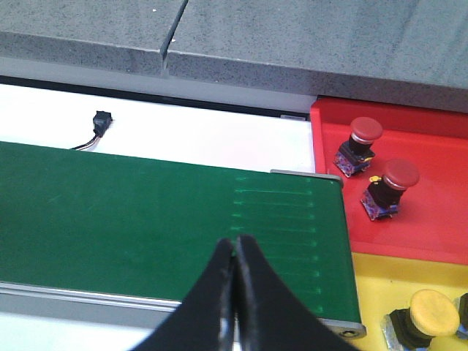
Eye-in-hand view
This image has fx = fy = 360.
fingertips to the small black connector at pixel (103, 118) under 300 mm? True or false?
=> False.
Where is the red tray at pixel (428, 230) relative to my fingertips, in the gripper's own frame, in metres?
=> 0.230 m right; 0.149 m down; 0.272 m forward.
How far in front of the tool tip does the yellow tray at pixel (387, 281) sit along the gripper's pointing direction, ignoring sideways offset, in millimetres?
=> 217 mm.
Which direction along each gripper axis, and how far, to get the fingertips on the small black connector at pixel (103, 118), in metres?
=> 0.183 m left; 0.043 m down; 0.405 m forward.
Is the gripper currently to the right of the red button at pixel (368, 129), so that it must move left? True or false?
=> False.
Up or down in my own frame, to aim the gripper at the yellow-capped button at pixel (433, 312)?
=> Down.
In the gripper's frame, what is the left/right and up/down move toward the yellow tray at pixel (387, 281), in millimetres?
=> 164 mm right; 177 mm down.
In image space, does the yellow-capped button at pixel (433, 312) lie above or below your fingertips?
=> Below.
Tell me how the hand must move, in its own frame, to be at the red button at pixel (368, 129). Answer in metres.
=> 0.162 m right; 0.038 m down; 0.318 m forward.
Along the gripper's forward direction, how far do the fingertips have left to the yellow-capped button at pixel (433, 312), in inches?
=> 5.1 in.
